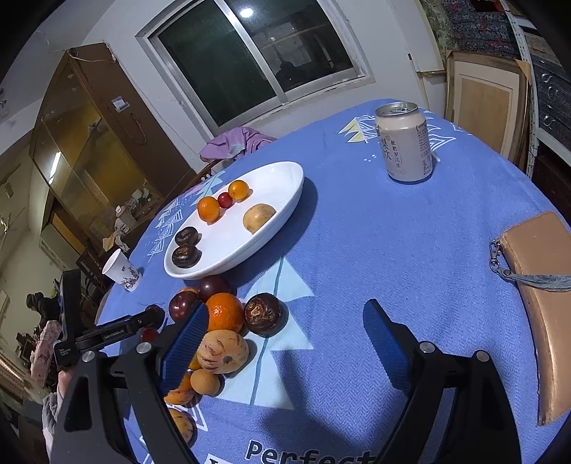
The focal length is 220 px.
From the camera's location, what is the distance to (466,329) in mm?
107

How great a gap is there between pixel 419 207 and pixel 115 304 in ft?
2.05

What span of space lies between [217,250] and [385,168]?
269 mm

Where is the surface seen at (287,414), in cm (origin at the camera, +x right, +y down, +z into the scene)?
(0.0, 13.0, 13.0)

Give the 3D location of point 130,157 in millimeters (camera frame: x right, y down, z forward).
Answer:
(-903, -494, 962)

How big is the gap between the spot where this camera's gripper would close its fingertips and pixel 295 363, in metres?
0.07

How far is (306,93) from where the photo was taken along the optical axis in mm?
1169

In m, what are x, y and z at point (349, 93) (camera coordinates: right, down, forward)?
(0.375, -0.897, 1.057)

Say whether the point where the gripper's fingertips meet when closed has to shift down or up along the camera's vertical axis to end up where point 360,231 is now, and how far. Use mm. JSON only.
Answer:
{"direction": "up", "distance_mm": 49}

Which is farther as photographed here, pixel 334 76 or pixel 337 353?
pixel 334 76

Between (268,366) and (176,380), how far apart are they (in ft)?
0.39

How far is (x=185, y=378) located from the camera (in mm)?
165

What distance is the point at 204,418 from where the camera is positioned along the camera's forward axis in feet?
0.49

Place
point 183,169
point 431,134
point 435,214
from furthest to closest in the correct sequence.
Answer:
1. point 183,169
2. point 431,134
3. point 435,214

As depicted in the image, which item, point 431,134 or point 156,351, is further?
point 431,134

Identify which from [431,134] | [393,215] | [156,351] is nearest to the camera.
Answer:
[156,351]

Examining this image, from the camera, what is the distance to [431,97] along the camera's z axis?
36.45 inches

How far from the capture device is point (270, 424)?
0.13m

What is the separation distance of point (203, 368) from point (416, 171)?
12.24 inches

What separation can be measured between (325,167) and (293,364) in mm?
301

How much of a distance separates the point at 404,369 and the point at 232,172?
56.6 centimetres

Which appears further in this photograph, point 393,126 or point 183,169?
point 183,169

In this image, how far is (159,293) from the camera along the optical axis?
335 millimetres

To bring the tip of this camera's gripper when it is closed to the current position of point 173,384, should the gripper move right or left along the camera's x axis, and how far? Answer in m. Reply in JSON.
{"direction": "left", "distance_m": 0.044}

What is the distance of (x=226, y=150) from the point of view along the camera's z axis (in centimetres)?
110.1

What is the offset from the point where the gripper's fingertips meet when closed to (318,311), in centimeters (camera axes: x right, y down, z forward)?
(2.6, 2.3, 5.6)

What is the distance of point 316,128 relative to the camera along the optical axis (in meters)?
0.50
